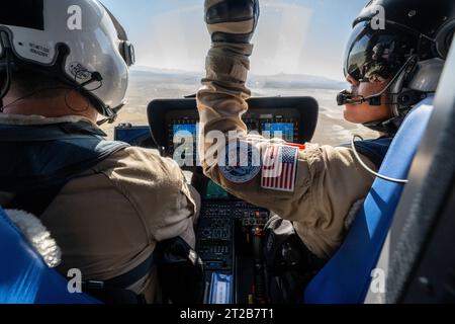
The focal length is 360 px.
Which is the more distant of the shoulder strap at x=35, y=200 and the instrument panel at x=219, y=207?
instrument panel
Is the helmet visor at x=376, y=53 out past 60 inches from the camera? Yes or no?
No.
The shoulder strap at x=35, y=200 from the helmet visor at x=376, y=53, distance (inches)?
36.7
